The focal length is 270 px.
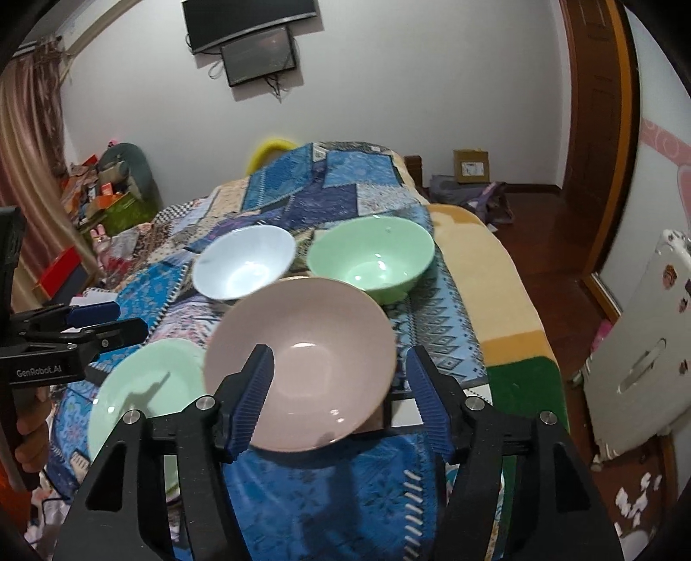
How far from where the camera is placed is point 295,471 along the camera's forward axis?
0.170 metres

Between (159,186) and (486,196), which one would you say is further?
(159,186)

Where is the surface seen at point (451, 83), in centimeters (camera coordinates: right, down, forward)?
(68.1, -121.6, 114.6)

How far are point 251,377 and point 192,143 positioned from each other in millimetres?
1817

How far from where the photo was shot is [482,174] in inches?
48.52

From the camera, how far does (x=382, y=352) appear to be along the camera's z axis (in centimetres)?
20.4

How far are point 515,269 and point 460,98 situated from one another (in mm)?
1576

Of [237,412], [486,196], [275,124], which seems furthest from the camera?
[275,124]

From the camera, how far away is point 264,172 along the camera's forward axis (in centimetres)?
82.7

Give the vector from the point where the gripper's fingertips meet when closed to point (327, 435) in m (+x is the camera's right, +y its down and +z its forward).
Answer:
(-0.008, 0.066, 0.036)

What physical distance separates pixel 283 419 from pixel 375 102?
5.273 feet

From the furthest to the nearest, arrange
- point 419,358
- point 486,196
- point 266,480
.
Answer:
point 486,196 > point 266,480 > point 419,358

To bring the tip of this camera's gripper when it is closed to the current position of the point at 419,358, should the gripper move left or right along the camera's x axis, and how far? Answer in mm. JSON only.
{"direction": "right", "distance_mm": 31}

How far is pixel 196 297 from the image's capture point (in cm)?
35.6

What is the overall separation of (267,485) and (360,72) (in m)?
1.683

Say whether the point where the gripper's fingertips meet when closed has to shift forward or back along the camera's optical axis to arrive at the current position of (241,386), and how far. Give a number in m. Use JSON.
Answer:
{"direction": "back", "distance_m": 0.048}

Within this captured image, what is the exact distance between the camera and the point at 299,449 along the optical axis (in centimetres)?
15.0

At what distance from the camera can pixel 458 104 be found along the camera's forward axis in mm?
1236

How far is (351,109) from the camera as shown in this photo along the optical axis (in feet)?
4.257

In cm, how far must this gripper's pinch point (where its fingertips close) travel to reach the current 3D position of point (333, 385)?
10.9

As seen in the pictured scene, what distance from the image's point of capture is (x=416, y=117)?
132.2 cm

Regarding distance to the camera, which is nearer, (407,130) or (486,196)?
(486,196)

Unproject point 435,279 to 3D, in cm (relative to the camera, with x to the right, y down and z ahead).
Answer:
(11.2, -0.9, 29.1)

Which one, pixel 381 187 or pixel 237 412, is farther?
pixel 381 187

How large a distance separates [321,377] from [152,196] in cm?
195.3

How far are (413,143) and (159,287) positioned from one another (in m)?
1.568

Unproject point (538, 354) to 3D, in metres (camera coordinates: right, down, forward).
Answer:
(0.181, 0.061, 0.186)
